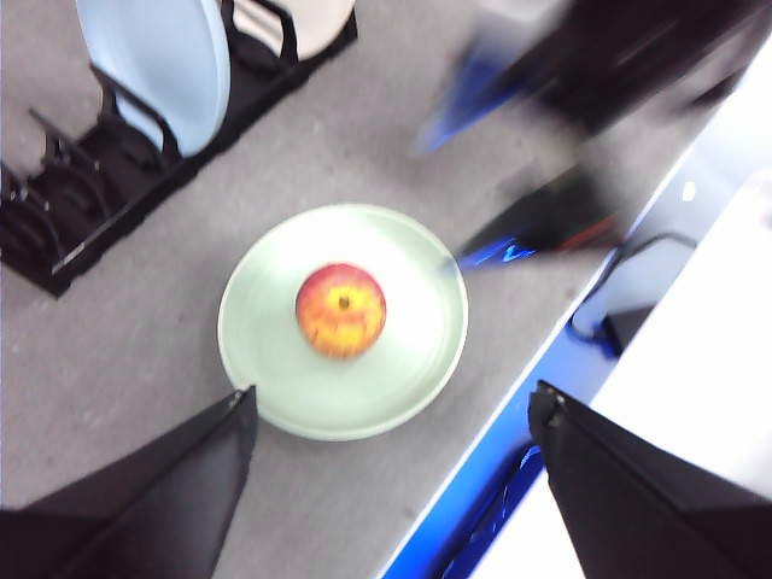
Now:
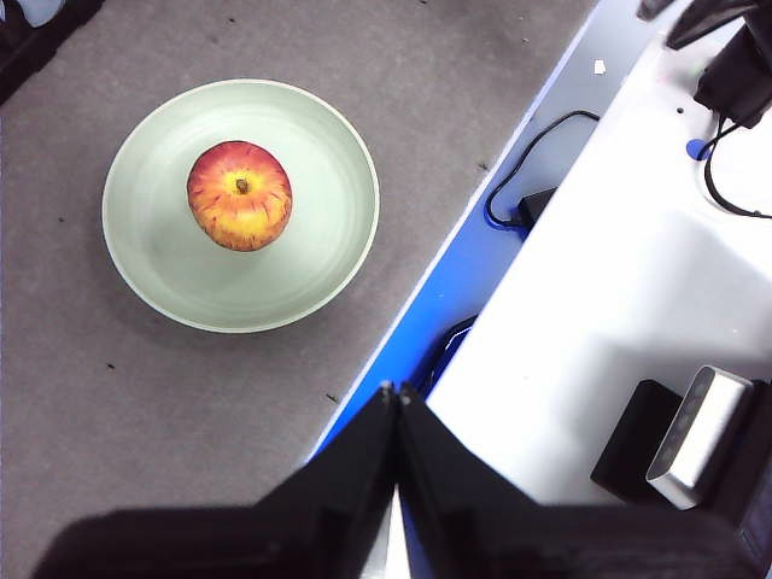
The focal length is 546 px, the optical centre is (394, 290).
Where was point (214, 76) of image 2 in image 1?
[327, 201]
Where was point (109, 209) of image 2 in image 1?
[225, 313]
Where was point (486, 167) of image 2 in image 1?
[574, 294]
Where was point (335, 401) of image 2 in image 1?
[412, 516]
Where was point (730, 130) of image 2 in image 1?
out of view
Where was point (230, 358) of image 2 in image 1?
[315, 462]
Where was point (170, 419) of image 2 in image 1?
[253, 517]
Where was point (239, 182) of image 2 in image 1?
[342, 300]
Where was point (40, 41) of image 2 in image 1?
[186, 166]
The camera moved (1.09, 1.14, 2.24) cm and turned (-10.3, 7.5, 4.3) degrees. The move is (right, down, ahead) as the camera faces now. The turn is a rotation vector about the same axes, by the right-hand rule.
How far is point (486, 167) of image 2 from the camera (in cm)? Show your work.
Match in image 1: (574, 294)
Lens distortion: small
With the camera's turn undone = (574, 294) rotated by (10.3, -7.5, -4.3) degrees = (496, 186)
Shift in y = 186 - 167 = 19 px
Pixels from centre = 186 - 290 = -104 px
Depth = (focal length * move down - pixels from centre * move ahead) / shift = (546 * 1.14 - (-104) * 2.24) / 19 = (622.44 - (-232.96)) / 19 = 855.4 / 19 = 45.0 cm
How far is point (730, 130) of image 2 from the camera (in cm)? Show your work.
Match in image 1: out of view, so can't triangulate
Depth ~ 45.3 cm
